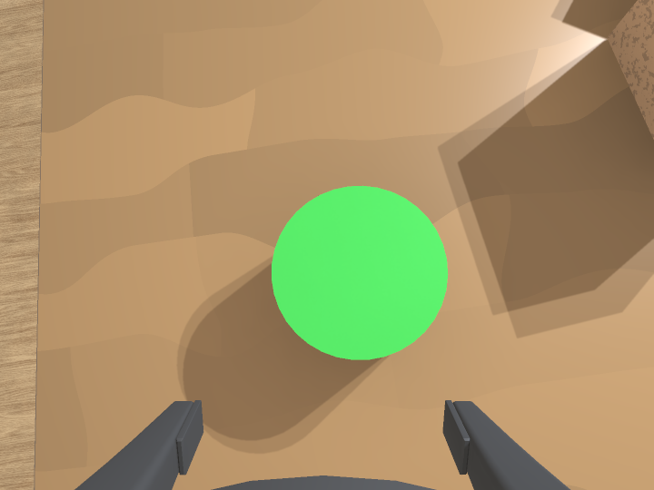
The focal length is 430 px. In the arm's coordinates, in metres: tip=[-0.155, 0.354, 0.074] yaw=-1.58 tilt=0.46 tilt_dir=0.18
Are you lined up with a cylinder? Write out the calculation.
Cylinder: pixel (359, 272)
Spot straight below the gripper: (334, 394)
Error right in the picture ≈ 0.011 m
Error up in the picture ≈ 0.041 m
Picture right, in the arm's axes = (cos(yaw), sin(yaw)) = (cos(-1.58), sin(-1.58)) = (-0.009, -1.000)
Picture up, in the arm's axes = (-sin(yaw), cos(yaw)) = (1.000, -0.009)
Move = error right · picture right + error up · picture up = 0.011 · (-0.009, -1.000) + 0.041 · (1.000, -0.009) = (0.041, -0.011) m
Target = tip + move = (-0.155, 0.354) + (0.041, -0.011) = (-0.114, 0.343) m
Distance to move = √(0.041² + (-0.011)²) = 0.042 m
Lined up (within 0.02 m)? 0.042 ≥ 0.02, so no
